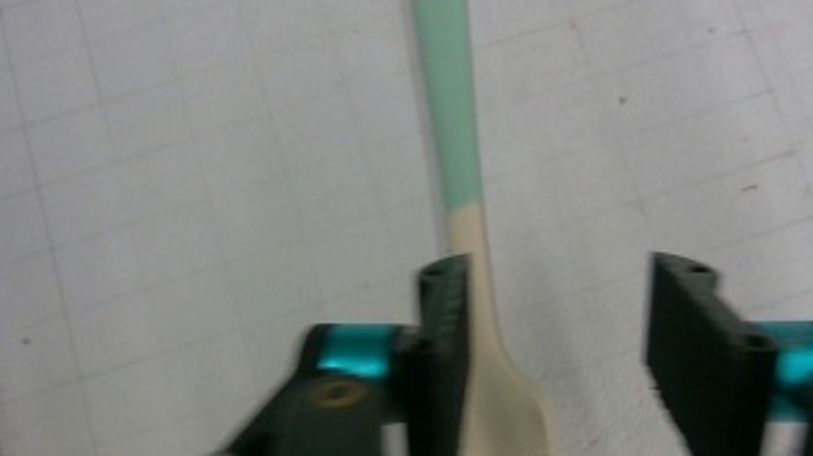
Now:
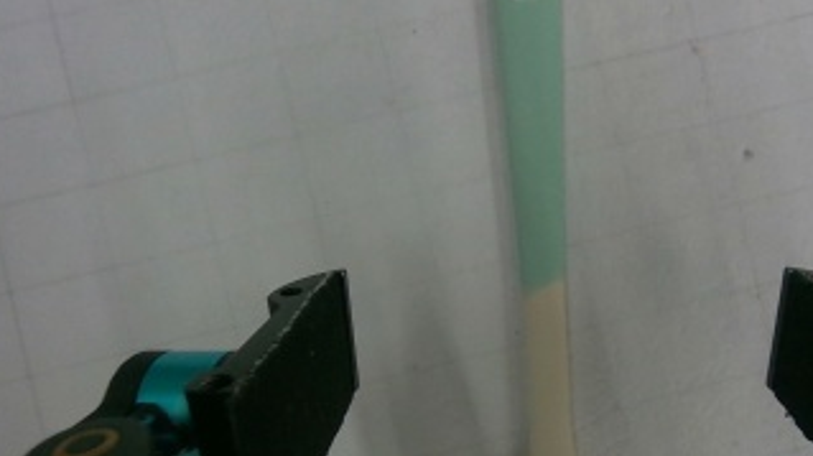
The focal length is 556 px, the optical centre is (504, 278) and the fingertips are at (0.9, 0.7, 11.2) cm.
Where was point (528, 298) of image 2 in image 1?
[453, 224]
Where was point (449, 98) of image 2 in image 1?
[385, 77]
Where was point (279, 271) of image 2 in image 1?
[258, 217]
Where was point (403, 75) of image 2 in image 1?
[349, 63]
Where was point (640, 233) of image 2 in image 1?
[540, 167]
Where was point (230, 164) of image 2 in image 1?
[220, 139]
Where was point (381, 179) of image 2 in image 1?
[335, 142]
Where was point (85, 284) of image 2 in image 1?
[111, 238]
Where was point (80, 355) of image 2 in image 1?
[105, 294]
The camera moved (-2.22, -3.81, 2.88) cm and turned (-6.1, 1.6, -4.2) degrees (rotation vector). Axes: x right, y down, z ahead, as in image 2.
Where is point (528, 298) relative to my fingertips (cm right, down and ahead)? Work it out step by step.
Same point in image 1: (453, 224)
Lens distortion: small
With the camera's turn undone = (453, 224) rotated by (6.1, -1.6, 4.2) degrees = (443, 159)
Parallax in y = 159 - 298 = -139 px
Pixels from centre = 159 - 278 = -119 px
Depth = (focal length * move down - pixels from centre * move ahead) / parallax = (556 * (-3.81) - (-119) * 2.88) / (-139) = (-2118.36 - (-342.72)) / (-139) = -1775.64 / (-139) = 12.8 cm
Right of the camera = (x - centre x) * depth / focal length = (528 - 504) * 12.8 / 556 = 0.6 cm
Down from the camera = (y - centre y) * depth / focal length = (298 - 278) * 12.8 / 556 = 0.5 cm
From the fingertips = (right, down, depth) - fingertips = (0.6, 0.5, 12.8) - (0.9, 0.7, 11.2) = (-0.3, -0.2, 1.6) cm
If I closed now, would that point be between the fingertips? no
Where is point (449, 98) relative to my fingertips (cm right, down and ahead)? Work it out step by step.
Same point in image 1: (385, 77)
Lens distortion: small
With the camera's turn undone = (385, 77) rotated by (6.1, -1.6, 4.2) degrees = (381, -4)
Parallax in y = -4 - 98 = -102 px
Pixels from centre = -4 - 278 = -282 px
Depth = (focal length * move down - pixels from centre * move ahead) / parallax = (556 * (-3.81) - (-282) * 2.88) / (-102) = (-2118.36 - (-812.16)) / (-102) = -1306.2 / (-102) = 12.8 cm
Right of the camera = (x - centre x) * depth / focal length = (449 - 504) * 12.8 / 556 = -1.3 cm
Down from the camera = (y - centre y) * depth / focal length = (98 - 278) * 12.8 / 556 = -4.1 cm
From the fingertips = (right, down, depth) - fingertips = (-1.3, -4.1, 12.8) - (0.9, 0.7, 11.2) = (-2.2, -4.8, 1.6) cm
If I closed now, would that point be between the fingertips? no
